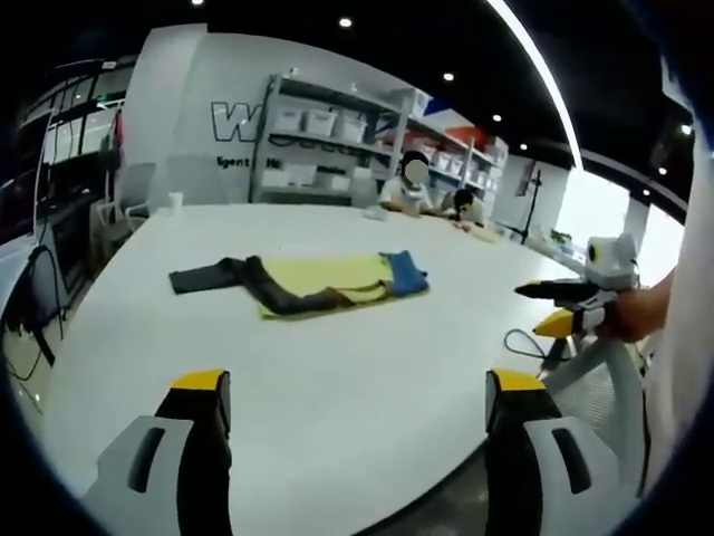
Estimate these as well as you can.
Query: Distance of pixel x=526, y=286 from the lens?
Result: 26.1 centimeters.
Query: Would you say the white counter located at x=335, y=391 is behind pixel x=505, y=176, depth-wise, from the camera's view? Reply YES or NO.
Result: NO.
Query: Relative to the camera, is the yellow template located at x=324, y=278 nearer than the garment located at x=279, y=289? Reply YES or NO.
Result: NO.
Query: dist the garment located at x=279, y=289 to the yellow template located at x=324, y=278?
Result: 11.0 centimeters.
